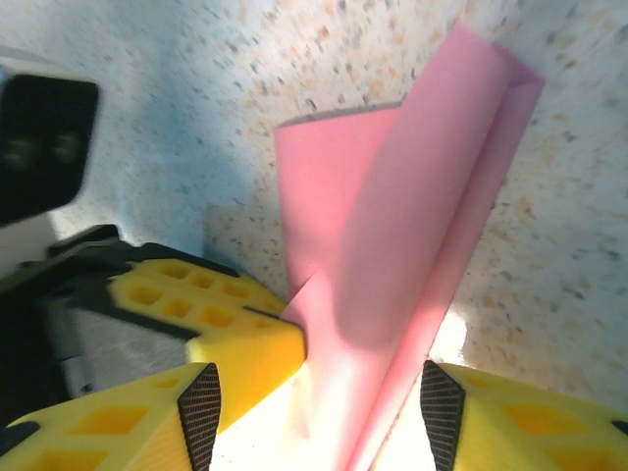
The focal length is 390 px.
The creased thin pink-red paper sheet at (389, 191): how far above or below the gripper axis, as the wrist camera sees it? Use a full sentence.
The vertical component of the creased thin pink-red paper sheet at (389, 191)'s offset from the gripper axis, in the wrist image, is 4.1 cm up.
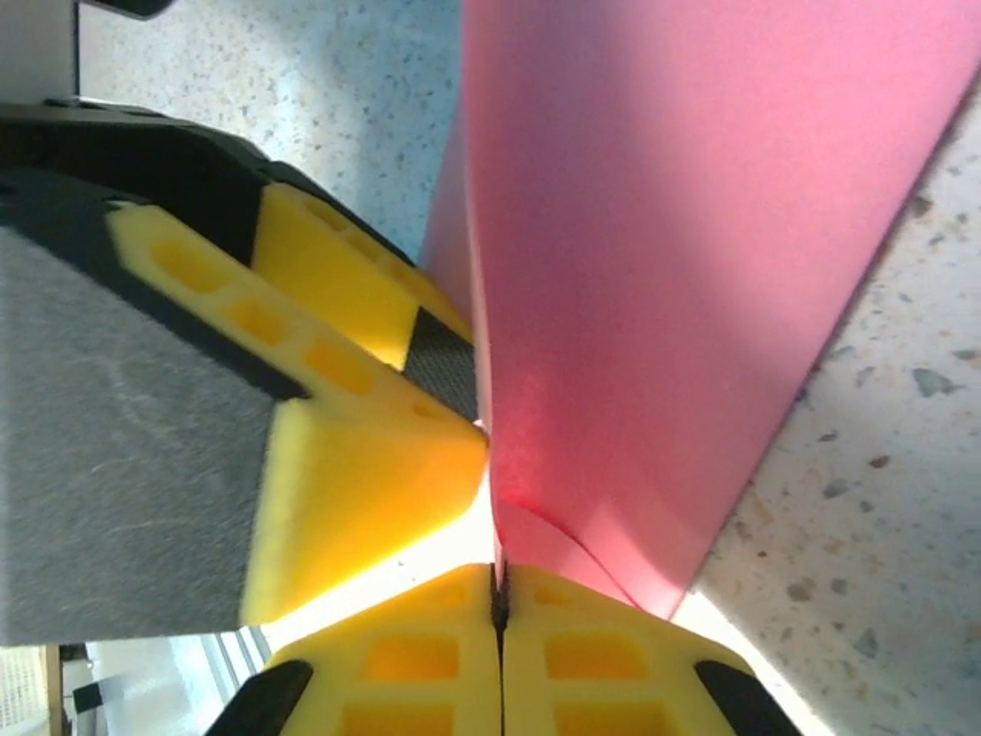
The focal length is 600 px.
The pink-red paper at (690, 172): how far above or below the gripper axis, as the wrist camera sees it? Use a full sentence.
The vertical component of the pink-red paper at (690, 172)'s offset from the gripper axis, in the wrist image, is 5.9 cm up.
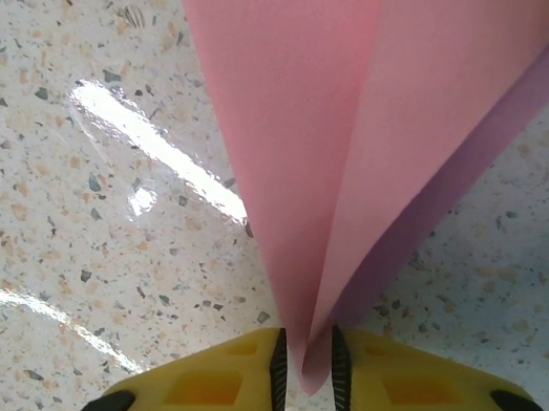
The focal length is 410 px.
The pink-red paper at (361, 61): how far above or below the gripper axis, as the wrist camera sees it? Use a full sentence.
The vertical component of the pink-red paper at (361, 61)'s offset from the gripper axis, in the wrist image, is 6.1 cm up.
